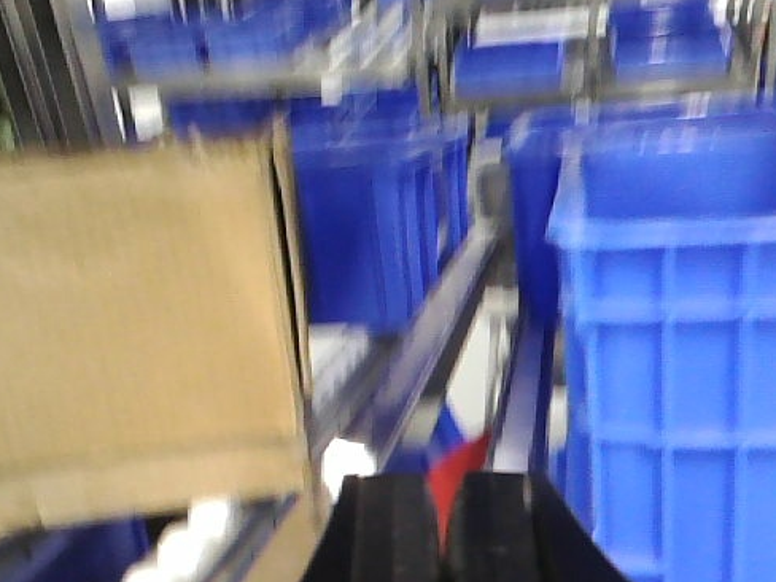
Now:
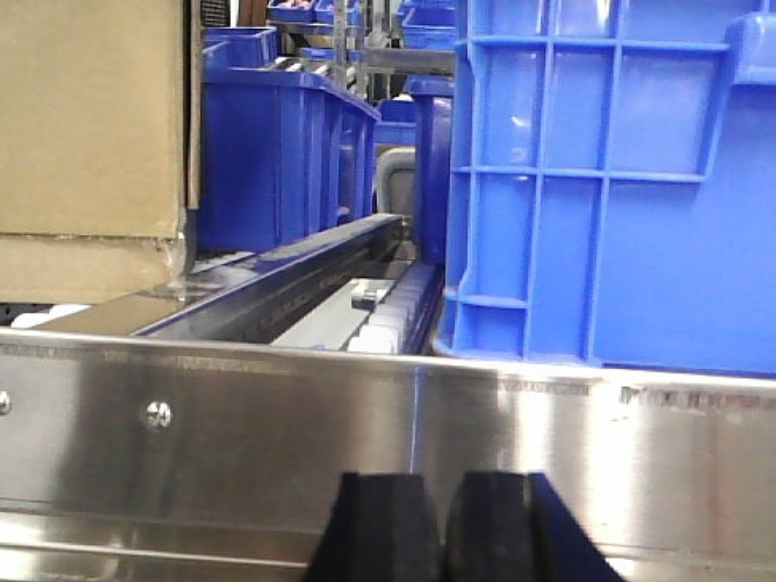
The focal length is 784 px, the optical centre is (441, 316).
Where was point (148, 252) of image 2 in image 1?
[272, 447]
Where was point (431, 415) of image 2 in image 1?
out of view
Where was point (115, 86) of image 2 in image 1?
[221, 304]
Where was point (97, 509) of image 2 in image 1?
out of view
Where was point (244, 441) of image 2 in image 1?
out of view
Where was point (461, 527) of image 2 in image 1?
on the gripper
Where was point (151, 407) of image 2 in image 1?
out of view
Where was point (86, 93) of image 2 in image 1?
[196, 314]
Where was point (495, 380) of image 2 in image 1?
out of view
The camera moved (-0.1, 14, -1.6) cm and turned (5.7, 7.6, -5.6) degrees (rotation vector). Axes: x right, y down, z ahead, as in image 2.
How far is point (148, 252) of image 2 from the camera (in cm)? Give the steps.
Same point in image 1: (272, 447)
Lens distortion: small
Without the rotation = (272, 447) rotated by (-5.7, -7.6, 5.6) degrees = (137, 512)
Disparity in y = 512 - 252 = 260 px
Pixels from centre = 512 - 316 = 196 px
Depth = (focal length * move down - pixels from centre * move ahead) / disparity = (784 * 14 - 196 * (-1.6)) / 260 = (10976 - (-313.6)) / 260 = 11289.6 / 260 = 43.4 cm
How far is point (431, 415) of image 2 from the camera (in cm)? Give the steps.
Same point in image 1: out of view, so can't triangulate
Depth by eye ≈ 27.3 cm
